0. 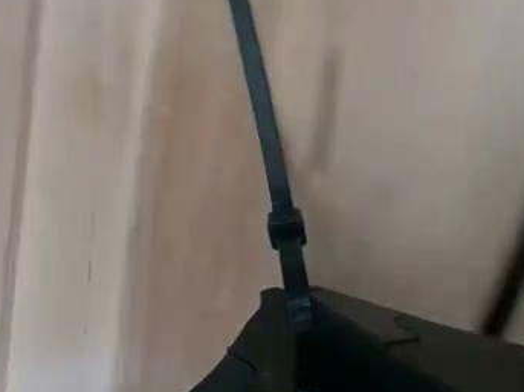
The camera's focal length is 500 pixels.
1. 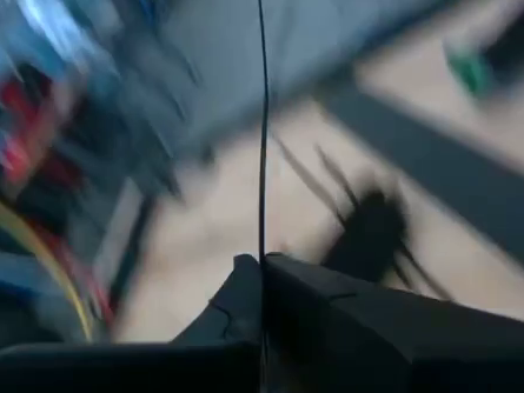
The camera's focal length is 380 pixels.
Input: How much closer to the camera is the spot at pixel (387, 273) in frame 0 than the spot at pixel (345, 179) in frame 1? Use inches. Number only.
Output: 11.4
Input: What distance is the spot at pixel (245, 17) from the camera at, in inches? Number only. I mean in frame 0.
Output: 4.9
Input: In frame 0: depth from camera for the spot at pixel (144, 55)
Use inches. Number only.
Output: 5.5
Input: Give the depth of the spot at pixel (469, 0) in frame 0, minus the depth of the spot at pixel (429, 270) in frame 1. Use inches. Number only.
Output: -7.3
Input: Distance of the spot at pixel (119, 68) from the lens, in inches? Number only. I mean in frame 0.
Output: 5.7
